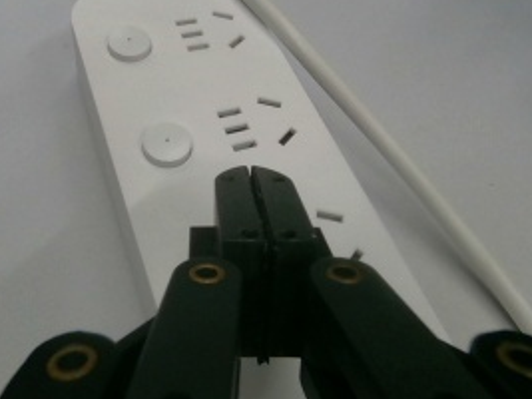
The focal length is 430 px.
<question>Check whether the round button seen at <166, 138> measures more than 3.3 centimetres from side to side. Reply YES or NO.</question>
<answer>NO</answer>
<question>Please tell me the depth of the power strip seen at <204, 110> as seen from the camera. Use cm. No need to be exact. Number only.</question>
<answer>13</answer>
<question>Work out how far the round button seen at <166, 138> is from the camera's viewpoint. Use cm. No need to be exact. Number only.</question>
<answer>13</answer>
